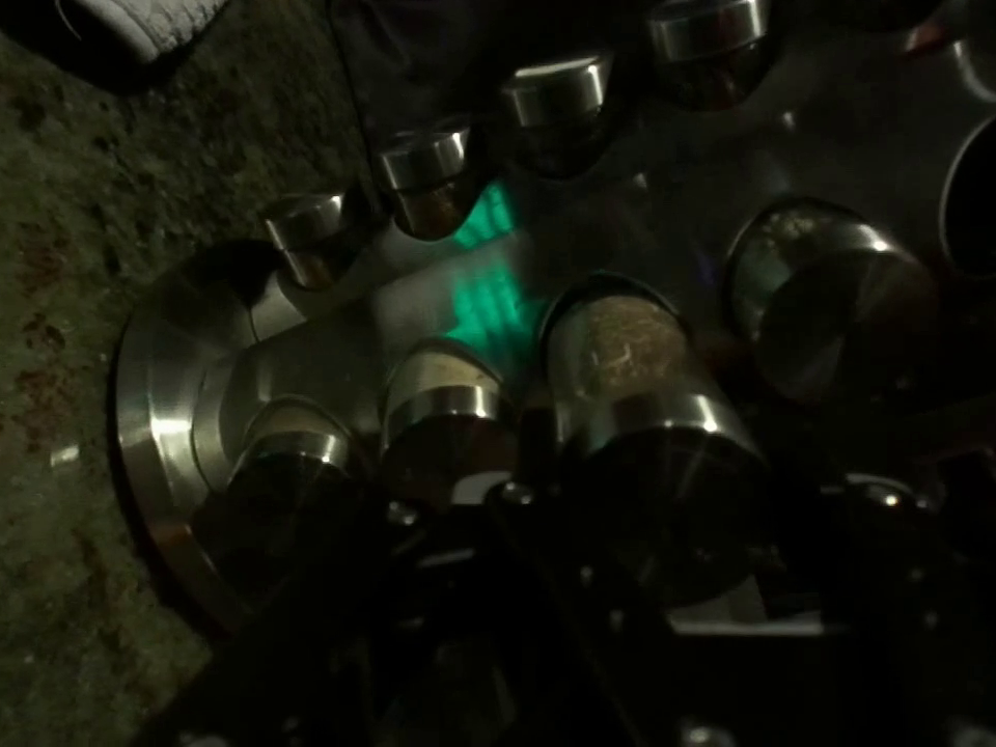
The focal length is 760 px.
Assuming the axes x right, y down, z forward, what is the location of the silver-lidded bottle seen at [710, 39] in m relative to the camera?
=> (0.067, -0.113, 0.257)
